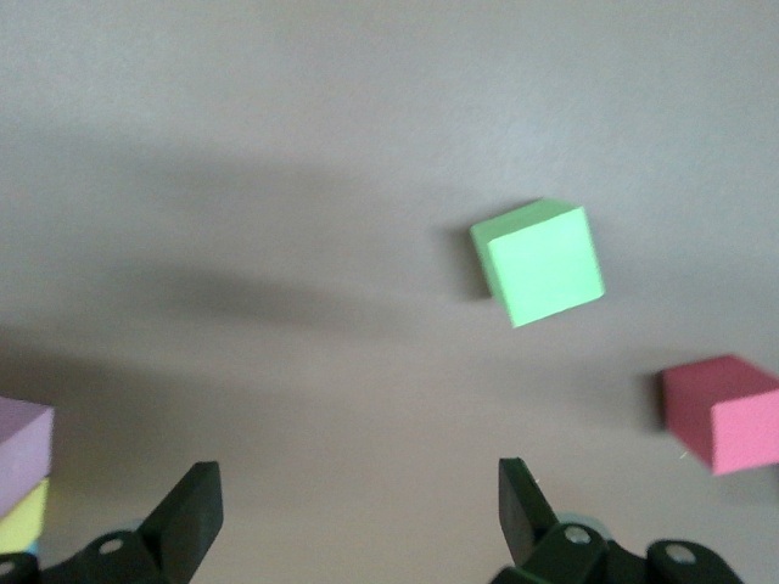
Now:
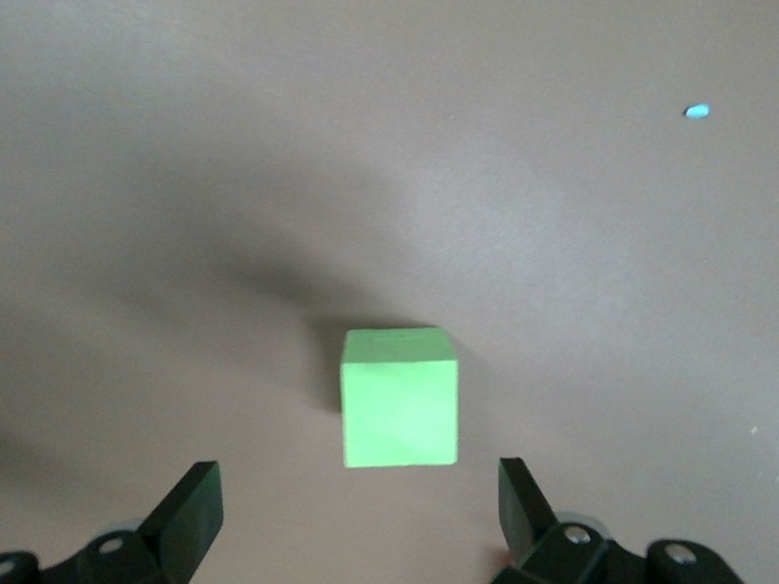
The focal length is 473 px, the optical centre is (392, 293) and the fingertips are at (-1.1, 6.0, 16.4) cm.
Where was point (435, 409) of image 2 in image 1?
[574, 252]
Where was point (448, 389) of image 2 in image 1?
[582, 233]
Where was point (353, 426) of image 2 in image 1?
[510, 291]
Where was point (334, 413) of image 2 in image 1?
[484, 298]
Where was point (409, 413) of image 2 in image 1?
[555, 264]
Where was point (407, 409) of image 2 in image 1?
[552, 261]
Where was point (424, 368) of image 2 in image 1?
[556, 221]
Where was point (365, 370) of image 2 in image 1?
[508, 240]
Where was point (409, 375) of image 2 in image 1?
[546, 231]
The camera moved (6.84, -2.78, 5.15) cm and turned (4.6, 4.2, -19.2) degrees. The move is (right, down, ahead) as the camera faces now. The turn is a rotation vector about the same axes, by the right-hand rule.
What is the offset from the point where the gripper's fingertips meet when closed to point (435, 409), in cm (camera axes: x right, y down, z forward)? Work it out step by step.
Same point in image 1: (574, 252)
Lens distortion: small
Without the rotation = (574, 252) rotated by (-4.6, -4.2, 19.2) degrees = (533, 345)
Disparity in x = 533 − 435 = 98 px
Pixels from centre = 533 − 392 = 141 px
Depth = (focal length × move right − pixels from centre × move ahead) ÷ disparity = (473 × 6.84 − 141 × 5.15) ÷ 98 = (3235.32 − 726.15) ÷ 98 = 2509.17 ÷ 98 = 25.6 cm
Right of the camera = (x − centre x) × depth ÷ focal length = (435 − 392) × 25.6 ÷ 473 = 2.3 cm
Down from the camera = (y − centre y) × depth ÷ focal length = (409 − 293) × 25.6 ÷ 473 = 6.3 cm
From the fingertips = (right, down, depth) − fingertips = (2.3, 6.3, 25.6) − (-1.1, 6.0, 16.4) = (3.4, 0.3, 9.2) cm
Between the fingers? no
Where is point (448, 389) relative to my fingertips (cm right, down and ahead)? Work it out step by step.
Same point in image 1: (582, 233)
Lens distortion: small
Without the rotation = (582, 233) rotated by (-4.6, -4.2, 19.2) degrees = (546, 330)
Disparity in x = 546 − 448 = 98 px
Pixels from centre = 546 − 392 = 154 px
Depth = (focal length × move right − pixels from centre × move ahead) ÷ disparity = (473 × 6.84 − 154 × 5.15) ÷ 98 = (3235.32 − 793.1) ÷ 98 = 2442.22 ÷ 98 = 24.9 cm
Right of the camera = (x − centre x) × depth ÷ focal length = (448 − 392) × 24.9 ÷ 473 = 2.9 cm
Down from the camera = (y − centre y) × depth ÷ focal length = (389 − 293) × 24.9 ÷ 473 = 5.1 cm
From the fingertips = (right, down, depth) − fingertips = (2.9, 5.1, 24.9) − (-1.1, 6.0, 16.4) = (4.0, -0.9, 8.5) cm
Between the fingers? no
